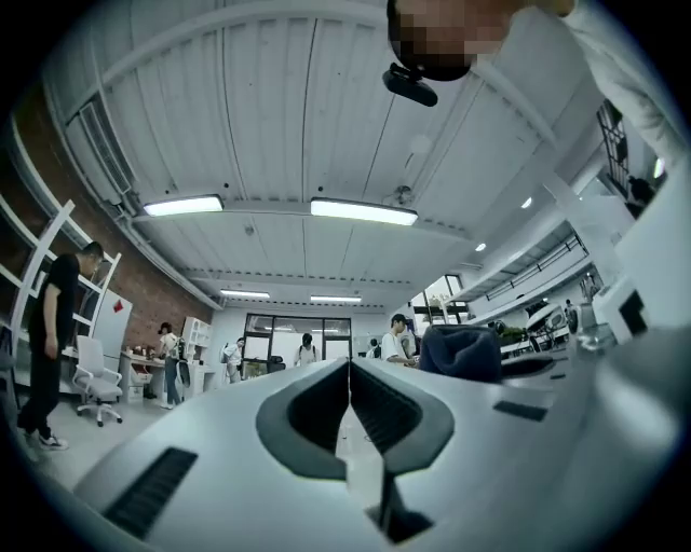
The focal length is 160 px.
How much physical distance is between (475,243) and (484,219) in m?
0.498

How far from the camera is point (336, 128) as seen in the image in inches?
48.43

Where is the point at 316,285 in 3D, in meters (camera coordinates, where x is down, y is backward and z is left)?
(0.197, -3.635, 0.634)

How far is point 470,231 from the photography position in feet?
7.924

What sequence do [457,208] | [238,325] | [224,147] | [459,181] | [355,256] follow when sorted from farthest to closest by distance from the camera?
[238,325] → [355,256] → [457,208] → [459,181] → [224,147]

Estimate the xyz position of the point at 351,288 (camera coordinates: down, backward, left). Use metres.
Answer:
(0.280, -3.777, -0.151)

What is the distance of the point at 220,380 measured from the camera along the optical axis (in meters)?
3.520

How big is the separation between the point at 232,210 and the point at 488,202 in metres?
3.583

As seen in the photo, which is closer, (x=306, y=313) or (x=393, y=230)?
(x=393, y=230)

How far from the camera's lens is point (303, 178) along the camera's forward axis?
1675 millimetres

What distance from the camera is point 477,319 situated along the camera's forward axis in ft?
5.308

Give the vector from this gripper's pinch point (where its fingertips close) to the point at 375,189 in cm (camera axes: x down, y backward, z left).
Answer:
(-112.5, -172.4, -36.2)

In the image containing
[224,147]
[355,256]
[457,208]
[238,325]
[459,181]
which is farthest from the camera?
[238,325]

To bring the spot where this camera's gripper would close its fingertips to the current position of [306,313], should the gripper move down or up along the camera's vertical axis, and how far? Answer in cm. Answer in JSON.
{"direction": "down", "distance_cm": 114.6}

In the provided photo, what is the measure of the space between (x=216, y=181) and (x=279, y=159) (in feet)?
2.893

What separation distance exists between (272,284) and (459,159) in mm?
3870

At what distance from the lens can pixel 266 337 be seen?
14.916 feet

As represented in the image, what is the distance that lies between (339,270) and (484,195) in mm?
2882

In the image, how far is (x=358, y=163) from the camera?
154.9 cm

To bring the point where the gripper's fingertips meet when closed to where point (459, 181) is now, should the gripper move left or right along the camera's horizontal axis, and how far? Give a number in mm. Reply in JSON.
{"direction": "right", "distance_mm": 1452}

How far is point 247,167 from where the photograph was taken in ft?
4.804

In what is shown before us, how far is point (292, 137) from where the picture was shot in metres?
1.265

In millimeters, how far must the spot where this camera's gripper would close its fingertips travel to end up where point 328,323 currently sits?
5282

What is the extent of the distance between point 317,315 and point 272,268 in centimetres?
246.3

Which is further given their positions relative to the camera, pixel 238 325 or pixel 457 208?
pixel 238 325

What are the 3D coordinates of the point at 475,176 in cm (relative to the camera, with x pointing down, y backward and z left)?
(-127.6, -153.8, -165.5)

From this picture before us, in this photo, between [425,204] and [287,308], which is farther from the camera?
[287,308]
